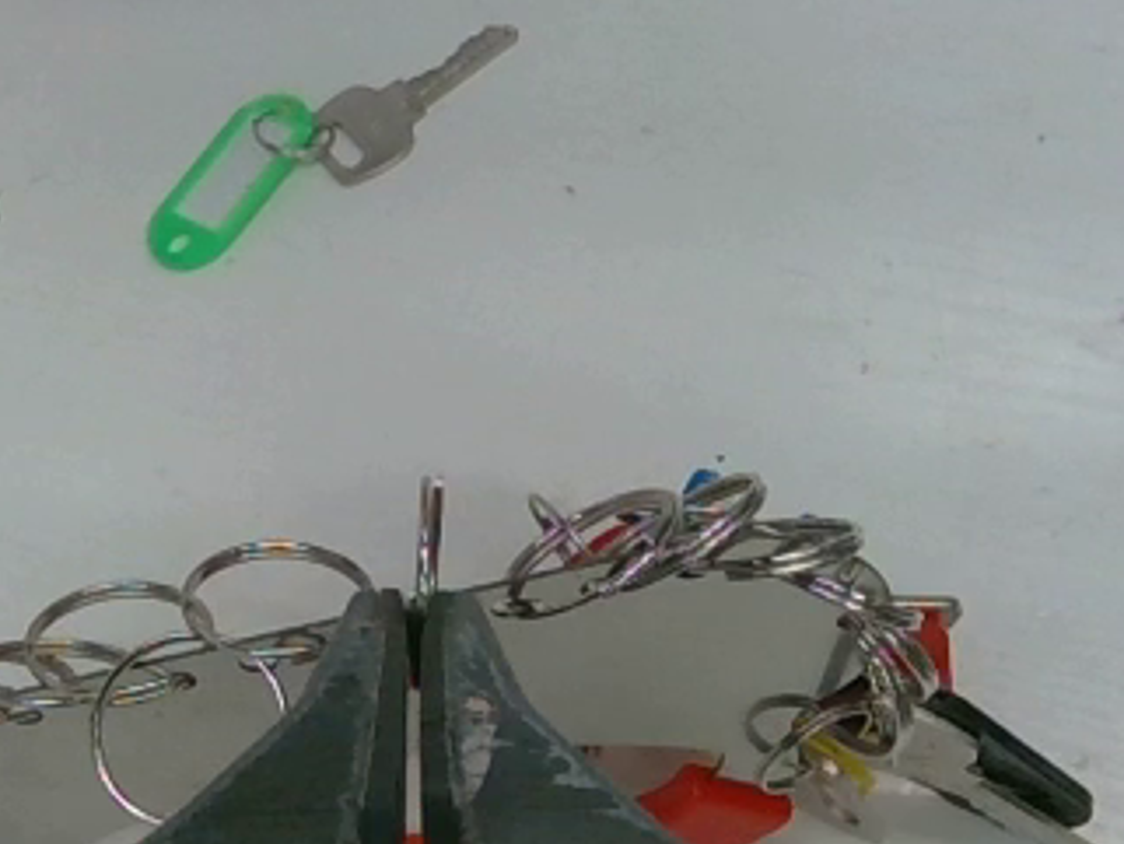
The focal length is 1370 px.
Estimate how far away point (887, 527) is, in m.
0.229
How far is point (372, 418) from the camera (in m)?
0.265
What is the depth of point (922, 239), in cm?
25.3
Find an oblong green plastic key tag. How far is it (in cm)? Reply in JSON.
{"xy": [201, 215], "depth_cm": 30.0}
